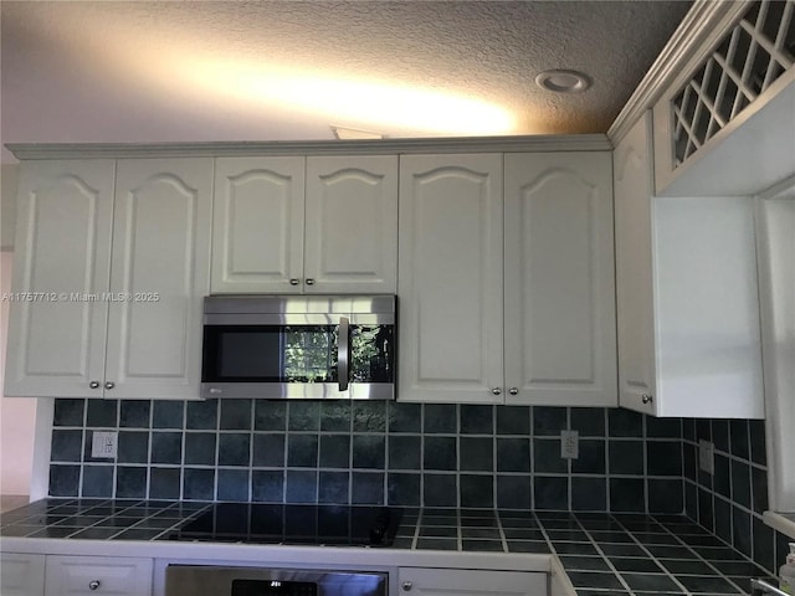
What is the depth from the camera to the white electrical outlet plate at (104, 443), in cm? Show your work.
Opposite edges: (104, 430), (104, 459)
Actual span across the view: about 11.5 cm
Span in the image = 459 - 430 = 29 px
Focal length: about 590 px
Distance = focal length * actual span / span in the image = 590 * 11.5 / 29 = 234.0 cm
